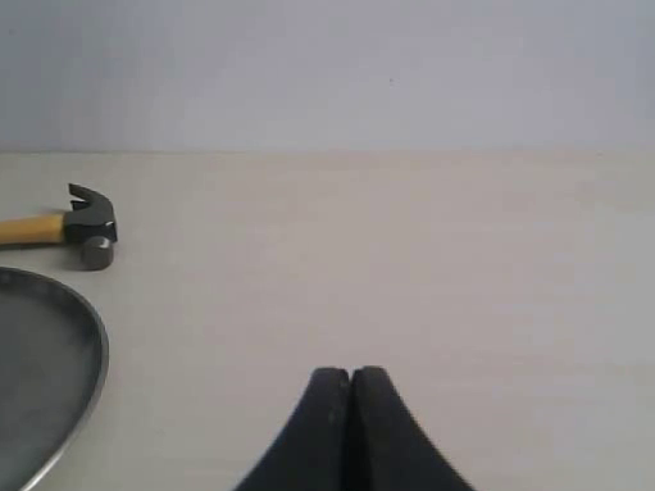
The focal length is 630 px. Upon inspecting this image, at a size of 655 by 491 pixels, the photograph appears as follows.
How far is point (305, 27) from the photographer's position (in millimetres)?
630

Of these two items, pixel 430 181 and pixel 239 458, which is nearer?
pixel 239 458

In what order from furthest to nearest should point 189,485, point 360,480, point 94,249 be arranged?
1. point 94,249
2. point 189,485
3. point 360,480

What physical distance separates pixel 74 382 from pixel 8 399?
0.121 ft

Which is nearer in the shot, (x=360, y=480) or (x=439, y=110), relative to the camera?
(x=360, y=480)

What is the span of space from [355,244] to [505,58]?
27.5 cm

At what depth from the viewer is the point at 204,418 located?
0.377 metres

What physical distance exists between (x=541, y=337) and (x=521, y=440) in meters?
0.096

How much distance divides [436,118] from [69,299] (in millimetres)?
423

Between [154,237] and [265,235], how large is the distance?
9.5 cm

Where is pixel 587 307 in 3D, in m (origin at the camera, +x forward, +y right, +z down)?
(0.465, 0.193, 0.045)

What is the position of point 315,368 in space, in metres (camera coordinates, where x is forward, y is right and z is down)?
(0.411, -0.007, 0.080)

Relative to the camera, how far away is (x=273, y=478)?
0.080 metres

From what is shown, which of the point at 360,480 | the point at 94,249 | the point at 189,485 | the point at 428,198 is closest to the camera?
the point at 360,480

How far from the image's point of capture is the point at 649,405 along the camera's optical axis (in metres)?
0.383

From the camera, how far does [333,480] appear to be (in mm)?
80

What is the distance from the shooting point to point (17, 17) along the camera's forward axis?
62.2 centimetres

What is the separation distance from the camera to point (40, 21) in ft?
2.052

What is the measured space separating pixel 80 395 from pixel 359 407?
1.075 feet

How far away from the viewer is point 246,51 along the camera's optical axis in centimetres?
64.5

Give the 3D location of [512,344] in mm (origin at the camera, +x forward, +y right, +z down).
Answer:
(429, 126, 67)

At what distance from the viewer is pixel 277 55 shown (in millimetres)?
648

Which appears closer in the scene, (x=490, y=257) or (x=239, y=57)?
(x=490, y=257)
